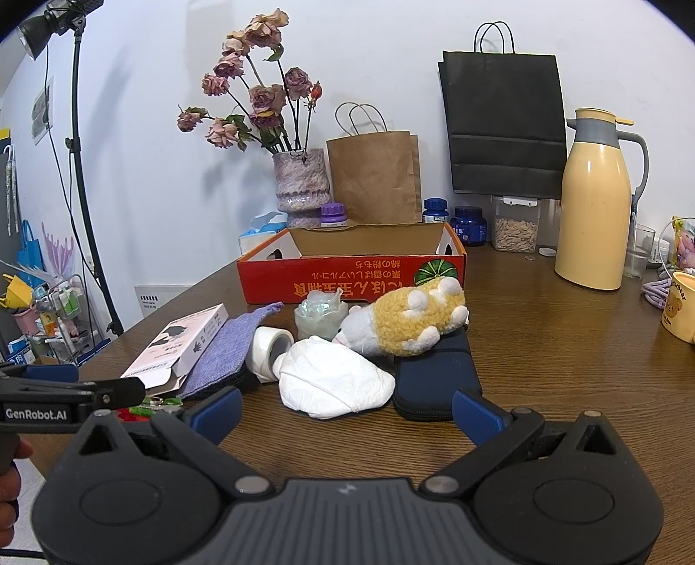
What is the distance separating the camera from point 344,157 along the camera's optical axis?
692 mm

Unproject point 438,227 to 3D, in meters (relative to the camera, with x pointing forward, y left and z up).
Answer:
(0.590, -0.174, 0.167)

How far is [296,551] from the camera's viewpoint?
0.038 m

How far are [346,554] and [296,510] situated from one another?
0.013m

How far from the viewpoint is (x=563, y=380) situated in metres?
0.262

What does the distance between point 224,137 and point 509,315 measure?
64.6cm

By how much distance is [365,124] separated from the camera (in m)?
0.689

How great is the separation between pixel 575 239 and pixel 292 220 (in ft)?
1.993

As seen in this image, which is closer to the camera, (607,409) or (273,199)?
(607,409)

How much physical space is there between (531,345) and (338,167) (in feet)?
1.941

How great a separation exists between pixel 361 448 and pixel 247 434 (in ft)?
0.311

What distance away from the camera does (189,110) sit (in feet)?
2.006

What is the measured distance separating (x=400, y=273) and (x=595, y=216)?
344mm

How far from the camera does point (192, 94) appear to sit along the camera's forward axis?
754 mm

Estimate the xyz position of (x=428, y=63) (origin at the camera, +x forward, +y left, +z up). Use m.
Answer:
(0.573, -0.189, 0.587)

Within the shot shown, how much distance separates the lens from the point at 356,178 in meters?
0.697

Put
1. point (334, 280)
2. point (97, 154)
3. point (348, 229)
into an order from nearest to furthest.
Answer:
point (334, 280)
point (348, 229)
point (97, 154)

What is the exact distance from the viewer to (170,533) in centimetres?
3.7

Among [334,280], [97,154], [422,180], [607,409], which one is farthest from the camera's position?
[97,154]

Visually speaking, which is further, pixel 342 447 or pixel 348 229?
pixel 348 229

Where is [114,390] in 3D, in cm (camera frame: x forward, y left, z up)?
(14.8, 13.6, -4.5)

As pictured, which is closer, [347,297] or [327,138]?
[347,297]

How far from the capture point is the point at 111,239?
3.677ft
